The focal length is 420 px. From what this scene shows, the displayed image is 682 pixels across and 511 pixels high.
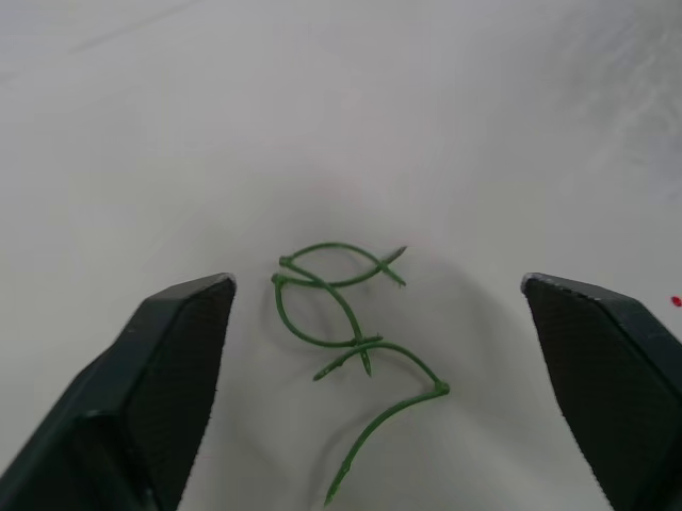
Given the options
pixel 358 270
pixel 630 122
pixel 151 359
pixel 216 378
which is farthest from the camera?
pixel 630 122

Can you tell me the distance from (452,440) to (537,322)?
4.4 cm

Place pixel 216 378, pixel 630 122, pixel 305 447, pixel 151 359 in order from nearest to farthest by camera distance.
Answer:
pixel 151 359, pixel 216 378, pixel 305 447, pixel 630 122

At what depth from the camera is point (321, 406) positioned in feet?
0.39

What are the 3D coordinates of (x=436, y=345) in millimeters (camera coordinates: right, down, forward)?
(29, 28, 133)

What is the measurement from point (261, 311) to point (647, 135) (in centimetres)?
20.2

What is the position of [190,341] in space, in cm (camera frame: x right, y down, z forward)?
(-2.6, 1.5, 7.2)

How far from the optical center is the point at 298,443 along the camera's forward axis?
11.2cm

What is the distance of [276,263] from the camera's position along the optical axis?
5.58 inches

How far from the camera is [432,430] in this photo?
0.386 ft

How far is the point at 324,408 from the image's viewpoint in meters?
0.12

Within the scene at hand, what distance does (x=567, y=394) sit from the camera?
0.264 feet

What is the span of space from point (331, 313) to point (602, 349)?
8.1 cm

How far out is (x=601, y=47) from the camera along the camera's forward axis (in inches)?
9.29

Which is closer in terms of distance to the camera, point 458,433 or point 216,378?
point 216,378

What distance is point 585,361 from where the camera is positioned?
0.244 feet

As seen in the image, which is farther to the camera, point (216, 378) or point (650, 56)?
point (650, 56)

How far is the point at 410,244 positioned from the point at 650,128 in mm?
150

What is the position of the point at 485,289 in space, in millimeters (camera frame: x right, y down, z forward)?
(49, 11, 145)

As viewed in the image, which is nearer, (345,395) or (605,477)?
(605,477)

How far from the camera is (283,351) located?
0.13 metres

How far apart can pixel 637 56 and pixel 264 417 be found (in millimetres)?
273
